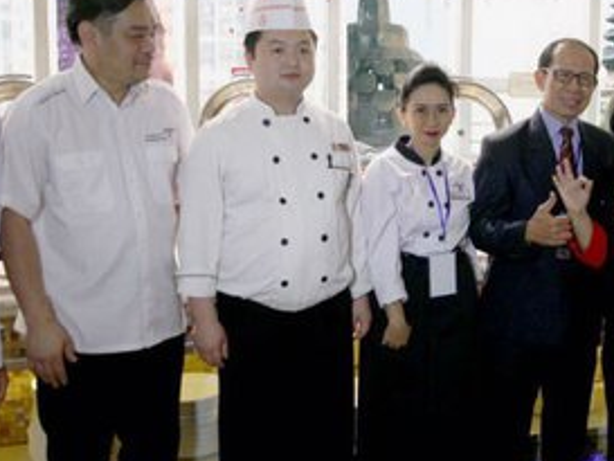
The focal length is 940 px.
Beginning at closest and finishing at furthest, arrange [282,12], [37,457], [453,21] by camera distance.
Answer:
[282,12] → [37,457] → [453,21]

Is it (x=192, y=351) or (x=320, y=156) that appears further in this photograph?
(x=192, y=351)

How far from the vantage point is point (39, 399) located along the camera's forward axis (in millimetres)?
2620

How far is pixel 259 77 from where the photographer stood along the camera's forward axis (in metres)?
2.65

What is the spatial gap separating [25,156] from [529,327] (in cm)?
148

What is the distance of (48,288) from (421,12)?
10.8ft

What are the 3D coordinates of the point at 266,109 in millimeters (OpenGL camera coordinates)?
(-108, 337, -2642)

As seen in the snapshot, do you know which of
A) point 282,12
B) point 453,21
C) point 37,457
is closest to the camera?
point 282,12

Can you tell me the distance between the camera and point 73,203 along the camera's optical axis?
8.16 ft

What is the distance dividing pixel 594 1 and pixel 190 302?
3673mm

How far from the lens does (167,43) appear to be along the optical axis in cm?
499

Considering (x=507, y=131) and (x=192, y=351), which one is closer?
(x=507, y=131)

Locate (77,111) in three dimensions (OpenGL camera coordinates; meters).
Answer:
(-0.58, 0.31, -2.50)

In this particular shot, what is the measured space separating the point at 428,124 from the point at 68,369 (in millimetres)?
1216

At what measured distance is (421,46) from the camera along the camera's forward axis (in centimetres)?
529

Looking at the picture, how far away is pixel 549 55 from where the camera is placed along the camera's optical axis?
9.16 ft

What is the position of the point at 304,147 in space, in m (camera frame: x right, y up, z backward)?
(0.00, 0.23, -2.63)

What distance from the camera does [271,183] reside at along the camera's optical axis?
259 cm

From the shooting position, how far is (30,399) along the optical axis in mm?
3441

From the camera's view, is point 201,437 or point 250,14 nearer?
point 250,14

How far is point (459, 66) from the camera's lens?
529cm

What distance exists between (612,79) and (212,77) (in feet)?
7.36

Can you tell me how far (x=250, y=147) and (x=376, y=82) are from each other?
2547 mm
